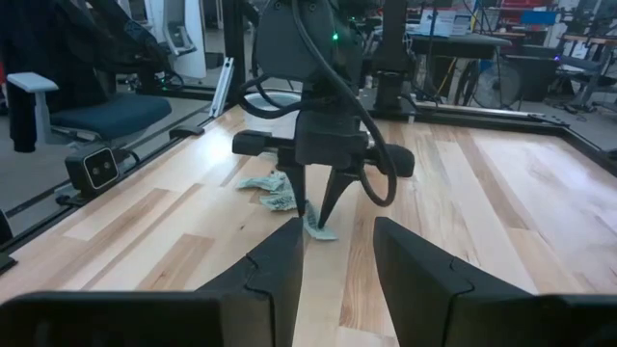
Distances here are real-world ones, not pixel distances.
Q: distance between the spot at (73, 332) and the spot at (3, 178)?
2.633m
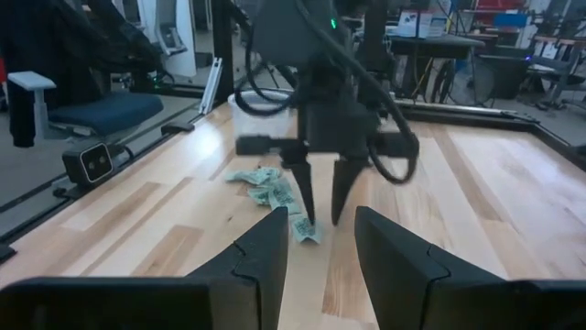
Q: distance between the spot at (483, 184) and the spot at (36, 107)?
1.551m
